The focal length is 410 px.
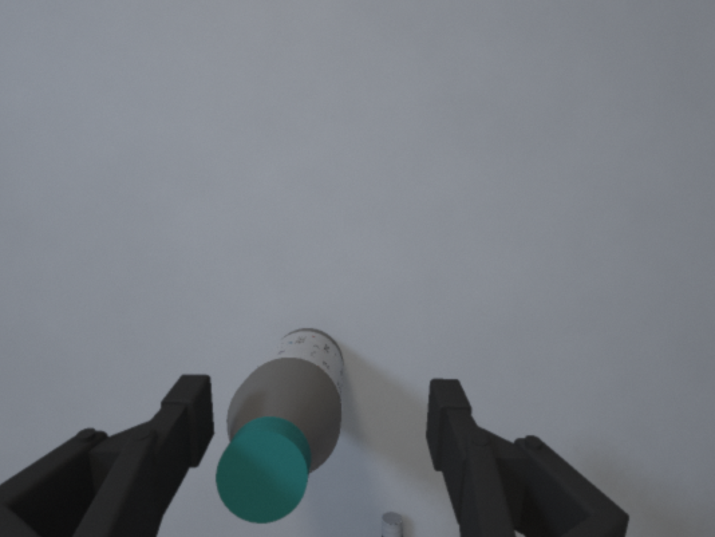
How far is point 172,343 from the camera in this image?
0.288m

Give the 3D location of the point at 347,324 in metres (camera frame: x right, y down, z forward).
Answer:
(-0.007, 0.039, 0.291)

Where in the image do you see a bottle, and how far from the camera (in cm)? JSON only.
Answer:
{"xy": [276, 441], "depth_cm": 13.7}

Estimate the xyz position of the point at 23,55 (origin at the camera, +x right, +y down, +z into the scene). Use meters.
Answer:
(-0.235, -0.149, 0.284)

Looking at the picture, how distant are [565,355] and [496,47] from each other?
22.5 centimetres

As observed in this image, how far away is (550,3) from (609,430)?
0.307 meters

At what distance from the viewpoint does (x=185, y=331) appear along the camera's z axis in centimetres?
28.8

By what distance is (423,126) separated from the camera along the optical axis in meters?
0.291

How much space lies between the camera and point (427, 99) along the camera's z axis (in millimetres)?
291

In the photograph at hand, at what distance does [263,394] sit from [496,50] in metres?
0.278

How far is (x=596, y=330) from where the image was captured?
0.296 meters

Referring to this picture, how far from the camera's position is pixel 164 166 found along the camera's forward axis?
287mm

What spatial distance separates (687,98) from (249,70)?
1.031 feet

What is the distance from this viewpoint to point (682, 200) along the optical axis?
0.296 metres

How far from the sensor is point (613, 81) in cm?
29.4
